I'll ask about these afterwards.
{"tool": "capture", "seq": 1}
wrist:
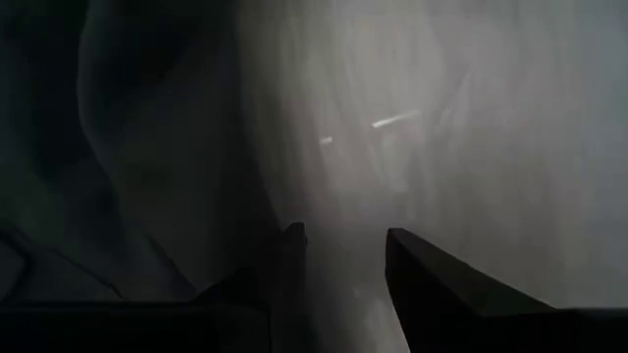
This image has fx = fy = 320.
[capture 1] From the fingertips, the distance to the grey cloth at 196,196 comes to 6.2 cm.
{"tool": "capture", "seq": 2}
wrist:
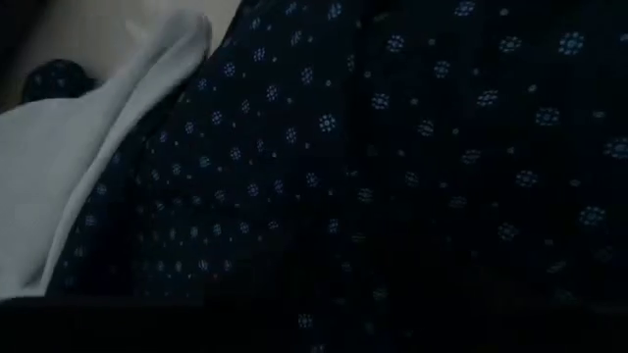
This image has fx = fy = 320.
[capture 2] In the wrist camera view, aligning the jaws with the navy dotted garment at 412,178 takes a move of 2.6 cm to the right and 1.4 cm up.
